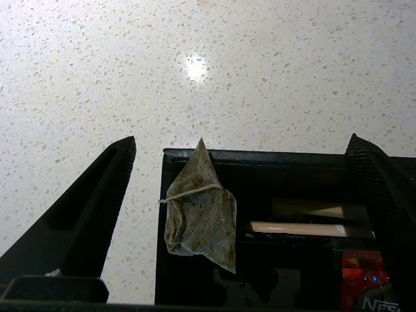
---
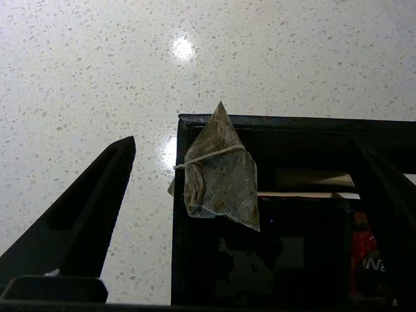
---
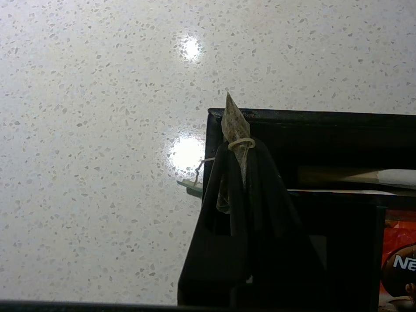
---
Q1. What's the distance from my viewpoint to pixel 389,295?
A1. 15.9 cm

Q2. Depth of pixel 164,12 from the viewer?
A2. 25.6 cm

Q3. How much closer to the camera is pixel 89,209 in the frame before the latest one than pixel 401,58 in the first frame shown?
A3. 15.0 cm

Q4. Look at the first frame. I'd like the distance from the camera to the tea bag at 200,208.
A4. 11.6 cm

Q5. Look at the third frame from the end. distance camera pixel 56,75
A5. 26.7 cm

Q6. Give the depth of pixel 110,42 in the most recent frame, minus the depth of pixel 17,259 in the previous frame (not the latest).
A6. 18.7 cm

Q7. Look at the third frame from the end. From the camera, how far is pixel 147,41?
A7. 26.4 cm

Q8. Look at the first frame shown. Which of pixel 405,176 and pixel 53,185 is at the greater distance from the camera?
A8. Pixel 53,185

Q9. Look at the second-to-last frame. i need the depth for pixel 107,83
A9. 24.3 cm

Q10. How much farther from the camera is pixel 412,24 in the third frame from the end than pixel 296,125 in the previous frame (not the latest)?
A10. 11.0 cm

